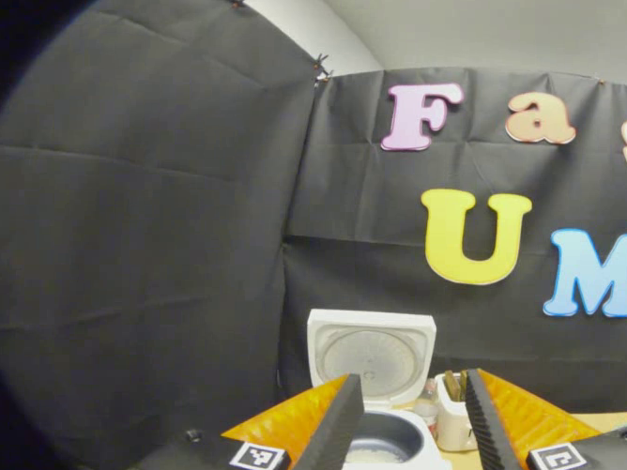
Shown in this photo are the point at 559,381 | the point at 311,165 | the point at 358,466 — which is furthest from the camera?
the point at 311,165

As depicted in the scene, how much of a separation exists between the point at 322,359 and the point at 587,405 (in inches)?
36.21

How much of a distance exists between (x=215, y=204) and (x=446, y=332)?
0.875 metres

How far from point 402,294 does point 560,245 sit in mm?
552

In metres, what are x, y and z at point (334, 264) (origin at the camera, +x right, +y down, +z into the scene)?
(0.075, 0.118, 1.078)

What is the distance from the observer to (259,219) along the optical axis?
1083 mm

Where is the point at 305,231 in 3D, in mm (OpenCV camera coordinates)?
(-32, -16, 1162)

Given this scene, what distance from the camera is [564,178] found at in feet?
2.223

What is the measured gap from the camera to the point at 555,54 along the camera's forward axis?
163.2 cm

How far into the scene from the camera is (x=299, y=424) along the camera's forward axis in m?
0.095

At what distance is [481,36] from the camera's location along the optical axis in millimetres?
1900

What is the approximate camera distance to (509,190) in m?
0.787

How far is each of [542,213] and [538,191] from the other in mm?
83

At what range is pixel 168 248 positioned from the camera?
78.6 cm

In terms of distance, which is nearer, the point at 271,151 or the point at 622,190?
the point at 622,190

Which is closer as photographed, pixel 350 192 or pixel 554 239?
pixel 554 239

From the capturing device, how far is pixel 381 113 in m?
1.093

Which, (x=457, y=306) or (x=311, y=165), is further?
(x=311, y=165)

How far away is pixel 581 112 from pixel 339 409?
1.173 metres

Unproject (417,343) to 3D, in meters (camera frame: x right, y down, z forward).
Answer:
(0.189, 0.241, 0.518)

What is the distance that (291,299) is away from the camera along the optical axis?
114.6 centimetres

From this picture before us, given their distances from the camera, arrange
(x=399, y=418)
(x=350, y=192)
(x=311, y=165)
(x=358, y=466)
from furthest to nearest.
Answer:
(x=311, y=165) > (x=350, y=192) > (x=399, y=418) > (x=358, y=466)

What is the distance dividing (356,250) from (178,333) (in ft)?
2.217
